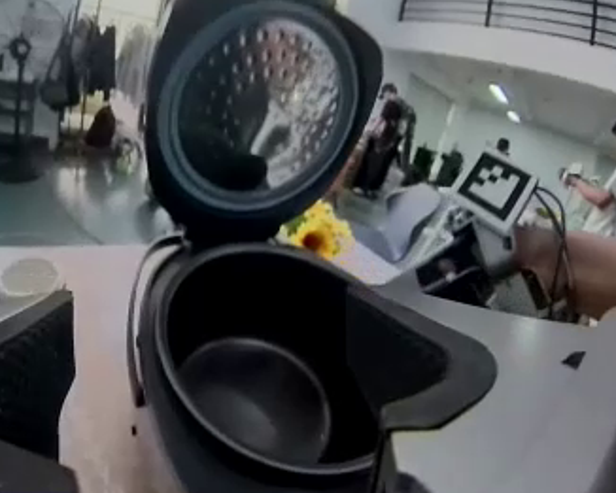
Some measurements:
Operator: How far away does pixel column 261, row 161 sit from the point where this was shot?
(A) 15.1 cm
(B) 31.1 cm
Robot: B
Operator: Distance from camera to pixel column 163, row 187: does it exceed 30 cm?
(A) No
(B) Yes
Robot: A
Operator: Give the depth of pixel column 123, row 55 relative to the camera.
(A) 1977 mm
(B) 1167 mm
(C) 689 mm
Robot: A
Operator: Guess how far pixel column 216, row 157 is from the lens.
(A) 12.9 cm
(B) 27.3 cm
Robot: B
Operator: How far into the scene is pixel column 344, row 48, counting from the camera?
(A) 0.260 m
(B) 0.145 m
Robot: A
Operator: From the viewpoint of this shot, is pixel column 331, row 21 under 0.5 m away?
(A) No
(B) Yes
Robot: B
